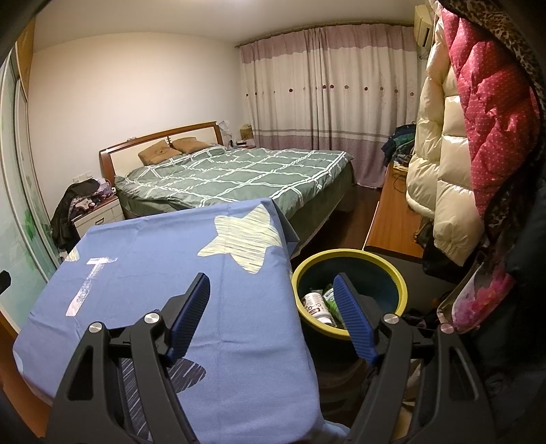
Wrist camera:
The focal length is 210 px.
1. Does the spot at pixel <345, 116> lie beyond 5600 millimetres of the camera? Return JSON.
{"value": false}
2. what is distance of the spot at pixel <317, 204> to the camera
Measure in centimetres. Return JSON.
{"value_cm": 138.6}
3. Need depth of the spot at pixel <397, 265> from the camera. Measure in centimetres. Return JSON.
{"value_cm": 61.8}
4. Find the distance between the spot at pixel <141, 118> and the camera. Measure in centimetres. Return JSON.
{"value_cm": 204.2}
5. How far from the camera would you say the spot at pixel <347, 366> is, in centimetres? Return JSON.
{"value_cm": 41.8}
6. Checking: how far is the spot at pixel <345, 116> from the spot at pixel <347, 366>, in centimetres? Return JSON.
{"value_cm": 296.5}
